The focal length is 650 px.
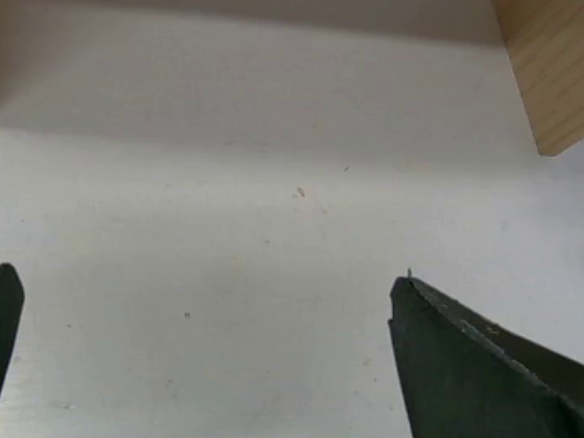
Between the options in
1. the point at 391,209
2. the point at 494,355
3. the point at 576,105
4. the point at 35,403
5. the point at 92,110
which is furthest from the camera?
the point at 576,105

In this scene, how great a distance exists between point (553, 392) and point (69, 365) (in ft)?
0.884

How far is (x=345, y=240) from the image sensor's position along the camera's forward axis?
15.49 inches

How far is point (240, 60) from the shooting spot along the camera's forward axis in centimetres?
41.7

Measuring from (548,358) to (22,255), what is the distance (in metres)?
0.282

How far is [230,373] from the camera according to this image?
337 millimetres

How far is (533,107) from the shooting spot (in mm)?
485

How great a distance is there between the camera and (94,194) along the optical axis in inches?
13.68

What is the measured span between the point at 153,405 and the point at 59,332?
0.059m

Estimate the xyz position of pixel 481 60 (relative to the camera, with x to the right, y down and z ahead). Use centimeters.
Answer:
(13.9, -11.7, 49.6)

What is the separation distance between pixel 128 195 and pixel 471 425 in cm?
28.0

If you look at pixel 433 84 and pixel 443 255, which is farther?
pixel 433 84

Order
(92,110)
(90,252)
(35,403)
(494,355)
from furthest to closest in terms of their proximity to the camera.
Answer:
(92,110), (90,252), (35,403), (494,355)

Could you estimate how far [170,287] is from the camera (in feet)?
1.126

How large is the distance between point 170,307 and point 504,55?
327 millimetres

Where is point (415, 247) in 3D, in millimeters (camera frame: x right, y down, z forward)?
(75, 17, 410)

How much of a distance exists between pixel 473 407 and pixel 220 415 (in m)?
0.243

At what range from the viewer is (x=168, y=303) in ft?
1.114

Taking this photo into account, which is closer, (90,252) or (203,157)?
(90,252)

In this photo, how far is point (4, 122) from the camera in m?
0.344

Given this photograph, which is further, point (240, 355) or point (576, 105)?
point (576, 105)

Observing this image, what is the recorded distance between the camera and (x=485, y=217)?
0.439 m

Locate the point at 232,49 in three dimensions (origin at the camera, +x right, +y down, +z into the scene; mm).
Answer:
(-39, -110, 418)
